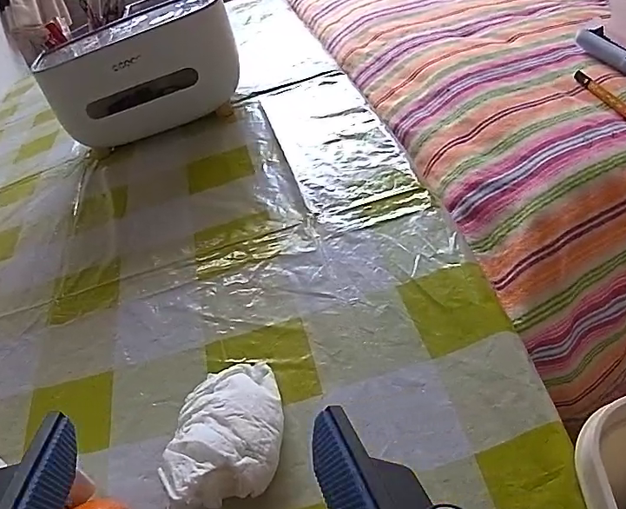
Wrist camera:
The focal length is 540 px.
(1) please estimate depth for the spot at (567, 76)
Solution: Approx. 0.444 metres
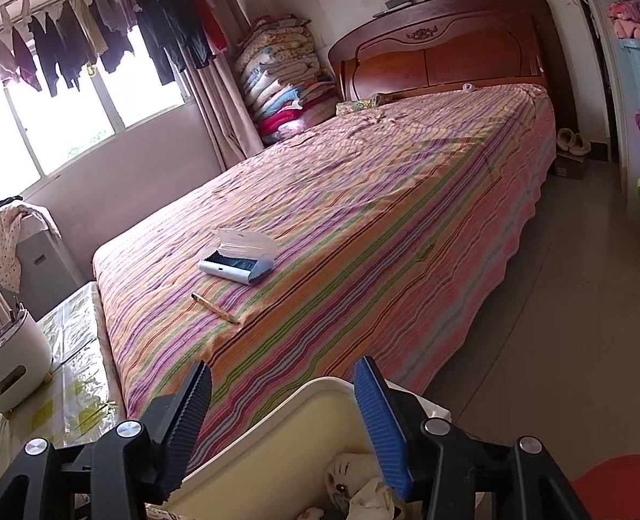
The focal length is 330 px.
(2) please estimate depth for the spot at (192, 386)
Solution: Approx. 0.099 metres
